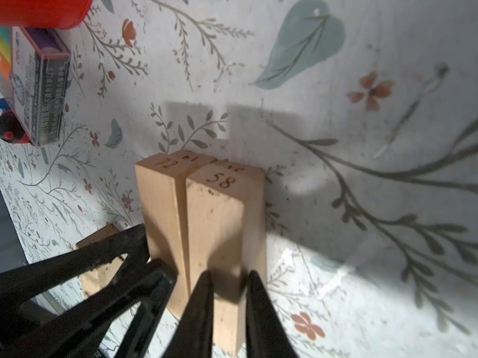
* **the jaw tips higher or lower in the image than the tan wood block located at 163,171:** lower
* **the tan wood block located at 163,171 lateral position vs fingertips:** left by 25 mm
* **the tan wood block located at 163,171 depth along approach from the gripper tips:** 20 mm
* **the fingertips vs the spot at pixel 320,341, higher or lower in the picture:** higher
